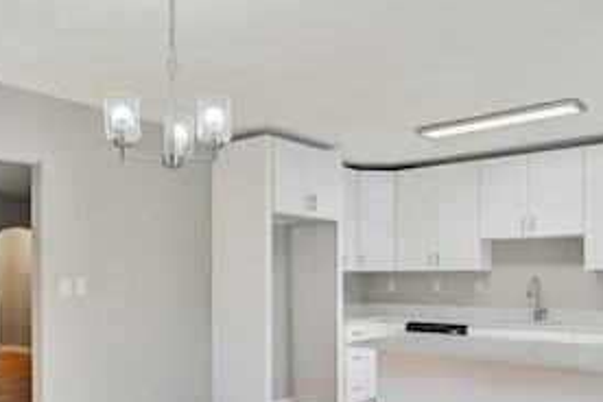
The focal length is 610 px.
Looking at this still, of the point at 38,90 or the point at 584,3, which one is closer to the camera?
the point at 584,3

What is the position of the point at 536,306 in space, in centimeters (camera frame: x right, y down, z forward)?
(219, 101, 563)

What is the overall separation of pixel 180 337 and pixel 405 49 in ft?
9.23

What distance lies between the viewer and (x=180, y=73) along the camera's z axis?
3.74m

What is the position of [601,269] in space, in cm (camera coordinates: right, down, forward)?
(256, 61, 518)

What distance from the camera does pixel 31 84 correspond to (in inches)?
156

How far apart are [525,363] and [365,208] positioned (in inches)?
132

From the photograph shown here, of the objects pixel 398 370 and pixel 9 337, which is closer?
pixel 398 370

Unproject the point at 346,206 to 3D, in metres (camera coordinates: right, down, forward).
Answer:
(0.44, 0.09, 5.99)

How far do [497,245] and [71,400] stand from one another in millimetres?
4121

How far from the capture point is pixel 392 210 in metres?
6.41

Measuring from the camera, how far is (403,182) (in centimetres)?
640

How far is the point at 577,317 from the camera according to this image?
5433mm

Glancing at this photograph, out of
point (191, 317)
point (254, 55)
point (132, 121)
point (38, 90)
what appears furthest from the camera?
point (191, 317)

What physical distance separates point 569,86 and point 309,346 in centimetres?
314

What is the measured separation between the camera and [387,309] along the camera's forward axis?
266 inches

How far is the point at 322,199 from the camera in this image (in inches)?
212

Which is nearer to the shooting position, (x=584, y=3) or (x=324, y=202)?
(x=584, y=3)

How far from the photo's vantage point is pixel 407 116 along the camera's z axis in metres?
4.64

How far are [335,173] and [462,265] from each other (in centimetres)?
155

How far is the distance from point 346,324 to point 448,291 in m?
1.30

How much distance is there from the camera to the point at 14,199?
9.37m

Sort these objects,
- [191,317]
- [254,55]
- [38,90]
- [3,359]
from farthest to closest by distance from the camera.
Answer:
[3,359] → [191,317] → [38,90] → [254,55]
